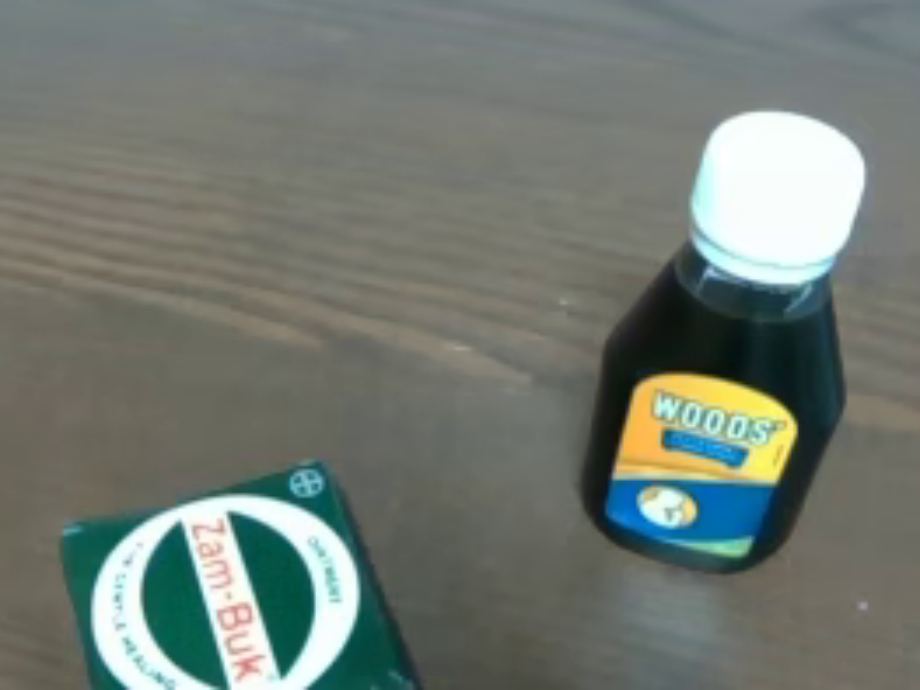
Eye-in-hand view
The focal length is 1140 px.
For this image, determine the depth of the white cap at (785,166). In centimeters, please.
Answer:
21.5 cm
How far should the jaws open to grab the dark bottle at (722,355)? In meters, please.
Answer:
0.046 m
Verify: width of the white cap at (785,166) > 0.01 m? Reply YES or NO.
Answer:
YES
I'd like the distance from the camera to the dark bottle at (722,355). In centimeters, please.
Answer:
23.6 cm
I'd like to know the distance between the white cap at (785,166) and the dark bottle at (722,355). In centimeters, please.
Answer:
4.2 cm
